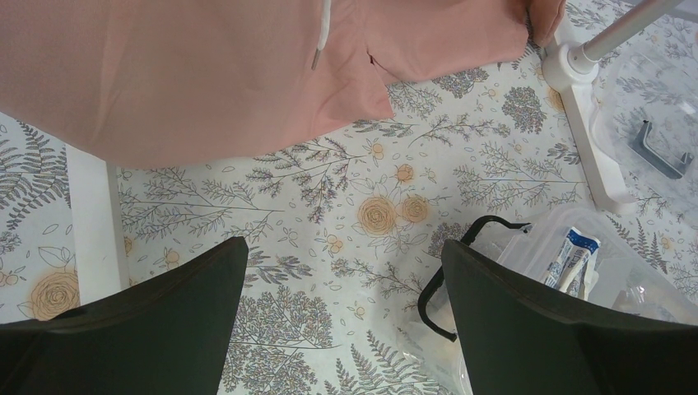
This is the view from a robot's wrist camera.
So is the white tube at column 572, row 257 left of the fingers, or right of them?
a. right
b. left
a
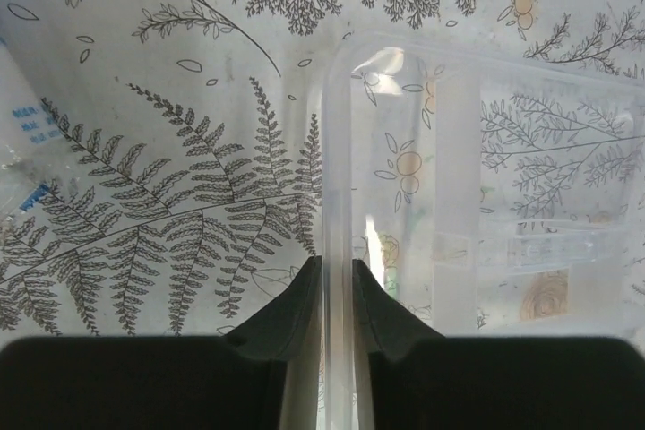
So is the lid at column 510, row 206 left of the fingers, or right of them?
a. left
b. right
b
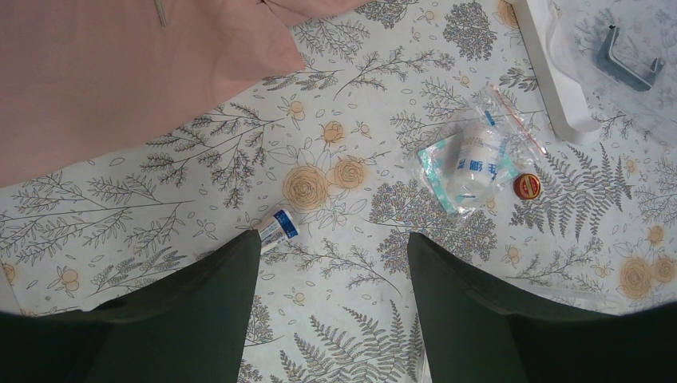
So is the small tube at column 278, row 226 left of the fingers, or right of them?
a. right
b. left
b
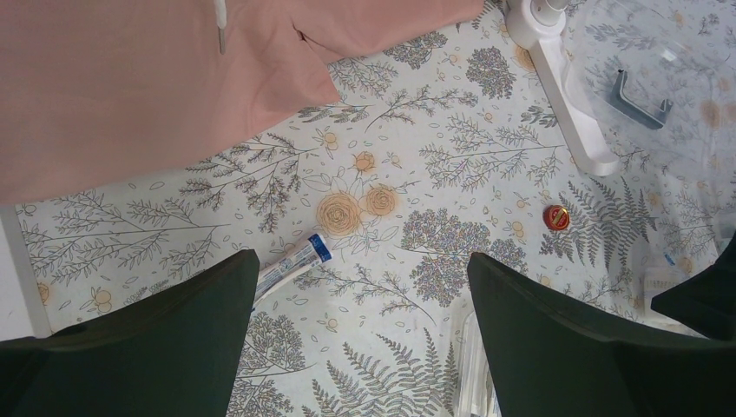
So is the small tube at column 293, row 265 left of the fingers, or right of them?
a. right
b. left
b
